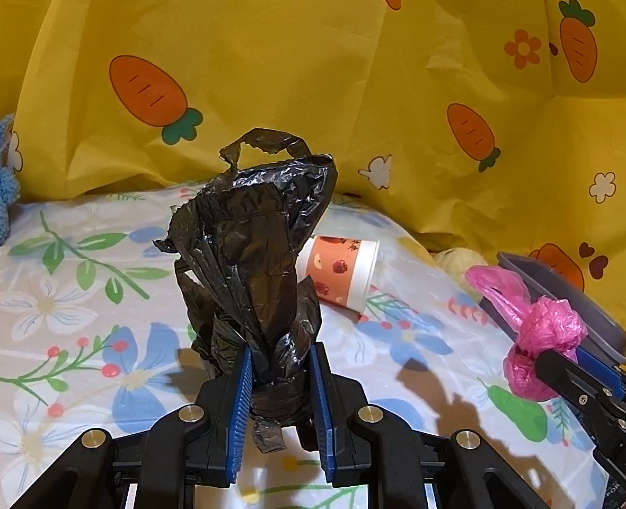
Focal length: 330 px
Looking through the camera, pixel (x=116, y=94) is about 0.335 m away.
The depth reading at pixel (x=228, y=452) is 0.064 m.
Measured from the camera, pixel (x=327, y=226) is 0.423 m away.
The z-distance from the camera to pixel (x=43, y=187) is 0.295 m.
